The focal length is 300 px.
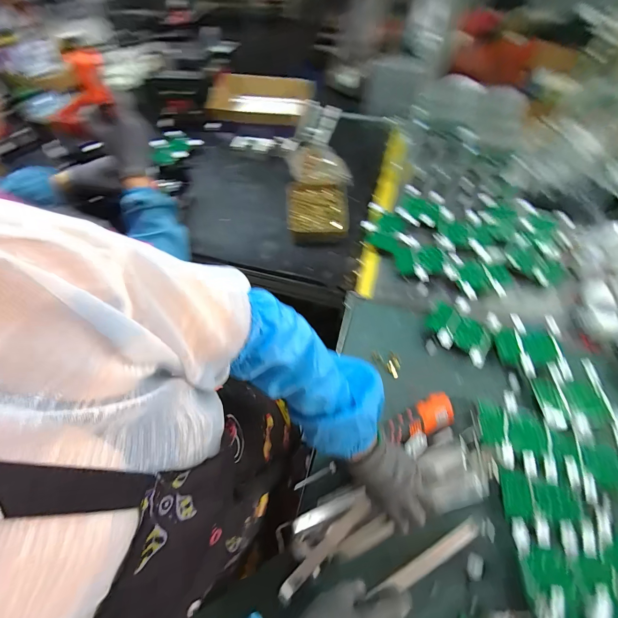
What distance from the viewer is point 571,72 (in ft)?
3.096

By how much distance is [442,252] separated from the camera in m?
0.685

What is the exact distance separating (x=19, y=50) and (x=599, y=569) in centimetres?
186.0

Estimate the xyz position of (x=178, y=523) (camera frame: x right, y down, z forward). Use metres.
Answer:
(-0.091, 0.150, 0.208)

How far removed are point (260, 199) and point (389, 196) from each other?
0.371 meters

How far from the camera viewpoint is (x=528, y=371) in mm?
569

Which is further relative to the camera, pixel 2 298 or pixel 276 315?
pixel 276 315

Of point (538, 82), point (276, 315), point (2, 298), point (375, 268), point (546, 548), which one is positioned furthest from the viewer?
point (538, 82)

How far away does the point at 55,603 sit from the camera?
5.40 inches

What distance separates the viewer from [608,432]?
1.627ft

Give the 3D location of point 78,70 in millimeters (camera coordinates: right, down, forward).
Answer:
(-749, -773, 965)

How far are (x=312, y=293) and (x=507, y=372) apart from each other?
43.0 centimetres

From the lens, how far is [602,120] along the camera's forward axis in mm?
733

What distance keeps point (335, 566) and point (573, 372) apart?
529 mm

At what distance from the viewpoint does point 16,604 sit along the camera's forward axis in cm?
12.1

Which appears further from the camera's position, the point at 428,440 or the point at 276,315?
the point at 428,440

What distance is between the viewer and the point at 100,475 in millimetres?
159

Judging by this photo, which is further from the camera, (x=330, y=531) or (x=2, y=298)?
(x=330, y=531)

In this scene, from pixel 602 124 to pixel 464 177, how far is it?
1.107 feet

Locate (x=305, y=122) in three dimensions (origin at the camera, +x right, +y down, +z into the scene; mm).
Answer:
(-12, -548, 873)

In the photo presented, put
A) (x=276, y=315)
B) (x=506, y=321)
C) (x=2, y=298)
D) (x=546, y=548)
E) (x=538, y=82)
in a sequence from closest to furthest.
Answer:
(x=2, y=298), (x=276, y=315), (x=546, y=548), (x=506, y=321), (x=538, y=82)

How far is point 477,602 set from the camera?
42.8 centimetres

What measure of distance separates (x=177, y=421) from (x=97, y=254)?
13.4 centimetres
